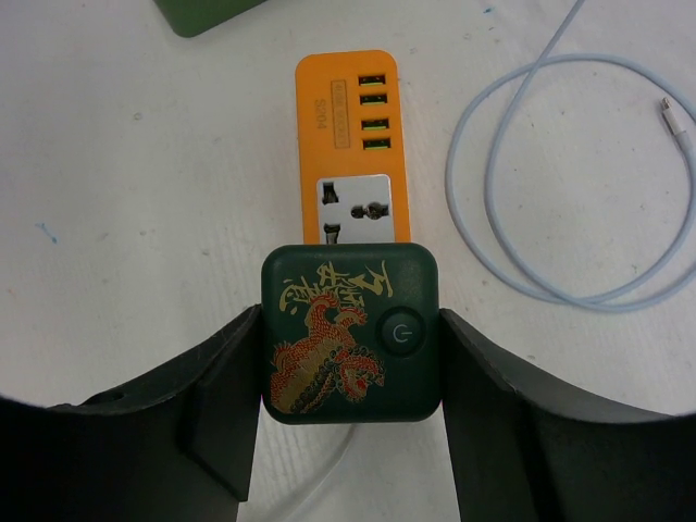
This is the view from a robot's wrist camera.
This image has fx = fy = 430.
If the camera wanted to lean toward the dark green socket cube at 201,19, which way would it lean, left or right?
Options: left | right
left
Starting at the dark green dragon-printed cube plug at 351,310 in the picture, which direction, right or left, leads horizontally to the dark green socket cube at 201,19?
Options: left | right
left
